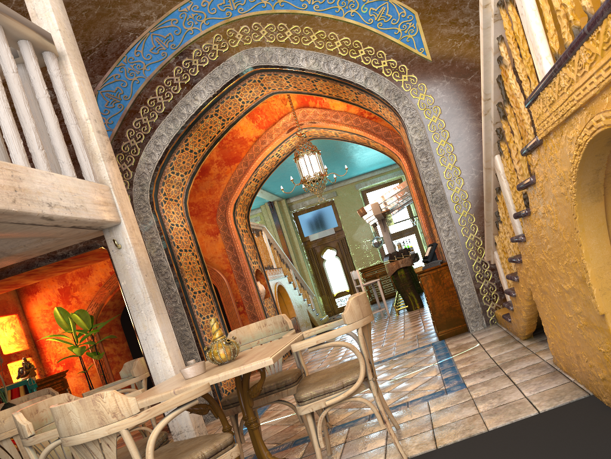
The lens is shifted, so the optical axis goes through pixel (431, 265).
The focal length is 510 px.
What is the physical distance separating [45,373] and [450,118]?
30.5ft

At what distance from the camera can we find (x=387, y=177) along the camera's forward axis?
17892 mm

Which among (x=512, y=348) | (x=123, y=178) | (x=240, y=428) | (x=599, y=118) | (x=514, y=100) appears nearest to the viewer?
(x=599, y=118)

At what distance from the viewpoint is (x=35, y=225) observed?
13.0 ft

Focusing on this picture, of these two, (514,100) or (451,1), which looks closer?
(514,100)

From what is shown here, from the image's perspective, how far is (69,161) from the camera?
172 inches

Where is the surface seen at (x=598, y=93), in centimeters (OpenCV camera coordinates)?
(69, -71, 210)

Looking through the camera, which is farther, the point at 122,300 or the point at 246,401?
the point at 122,300

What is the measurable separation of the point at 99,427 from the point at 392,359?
15.4 ft

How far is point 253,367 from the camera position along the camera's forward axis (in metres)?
3.13

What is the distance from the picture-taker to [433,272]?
283 inches

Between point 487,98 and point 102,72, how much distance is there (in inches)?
229

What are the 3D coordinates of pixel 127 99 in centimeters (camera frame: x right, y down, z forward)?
(-407, -224, 684)

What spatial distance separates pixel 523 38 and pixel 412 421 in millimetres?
2968

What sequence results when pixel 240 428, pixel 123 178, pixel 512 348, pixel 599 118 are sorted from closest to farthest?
1. pixel 599 118
2. pixel 240 428
3. pixel 512 348
4. pixel 123 178

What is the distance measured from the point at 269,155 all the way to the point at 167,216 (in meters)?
3.41

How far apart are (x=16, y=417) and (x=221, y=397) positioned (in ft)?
13.7

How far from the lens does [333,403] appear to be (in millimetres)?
3411

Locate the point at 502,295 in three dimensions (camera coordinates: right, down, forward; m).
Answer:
(1.05, 0.42, 7.18)

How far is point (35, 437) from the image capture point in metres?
3.03

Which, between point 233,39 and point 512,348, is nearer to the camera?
point 512,348

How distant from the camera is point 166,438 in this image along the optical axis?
3.67 meters

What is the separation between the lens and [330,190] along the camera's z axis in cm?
1787
